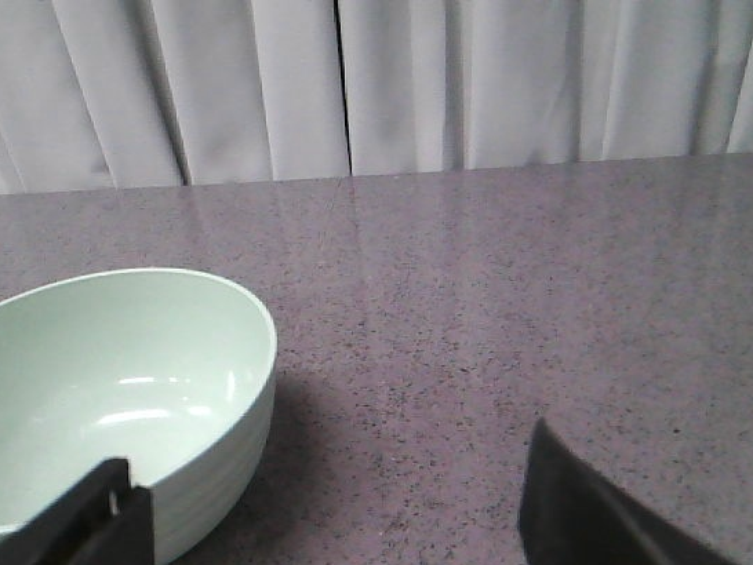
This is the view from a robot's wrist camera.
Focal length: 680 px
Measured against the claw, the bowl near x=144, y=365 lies left.
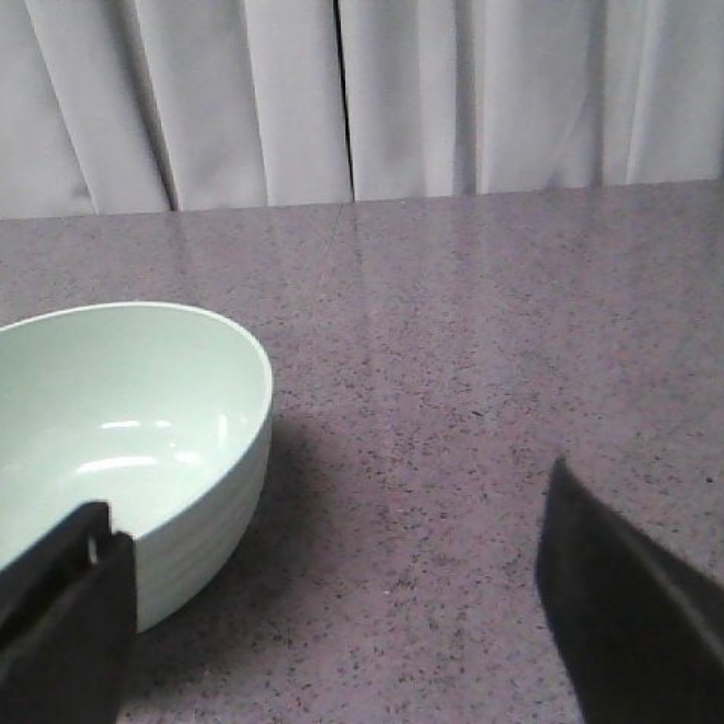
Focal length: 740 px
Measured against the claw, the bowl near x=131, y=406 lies left.
